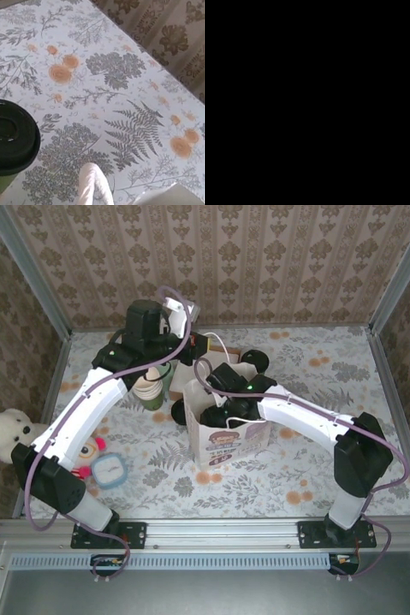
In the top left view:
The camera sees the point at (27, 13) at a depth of 67 centimeters.
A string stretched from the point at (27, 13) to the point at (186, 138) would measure 37 centimeters.
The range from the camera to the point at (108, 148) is 56 centimeters.
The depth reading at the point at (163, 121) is 65 centimeters.
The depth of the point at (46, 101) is 56 centimeters.
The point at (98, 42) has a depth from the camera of 71 centimeters.
